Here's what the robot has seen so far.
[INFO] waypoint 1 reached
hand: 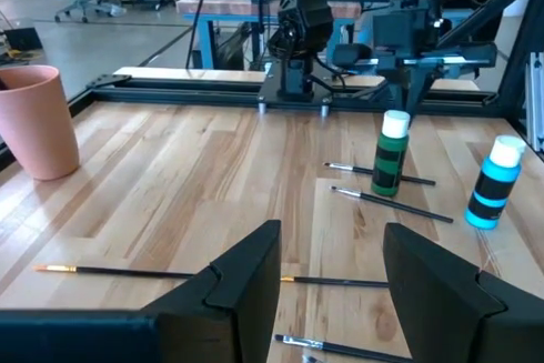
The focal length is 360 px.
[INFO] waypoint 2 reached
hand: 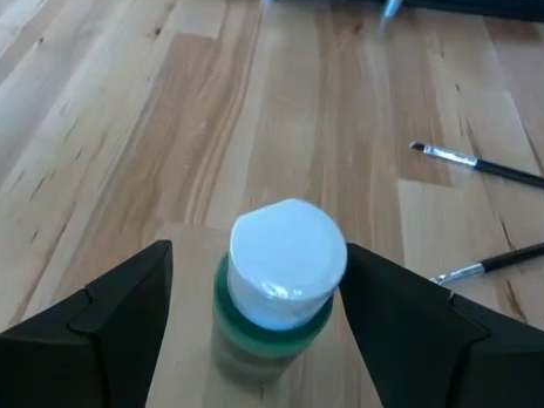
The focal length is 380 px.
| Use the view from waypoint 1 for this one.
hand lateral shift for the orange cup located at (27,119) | Left: 31.4 cm |
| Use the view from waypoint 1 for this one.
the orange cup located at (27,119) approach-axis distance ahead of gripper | 29.4 cm |
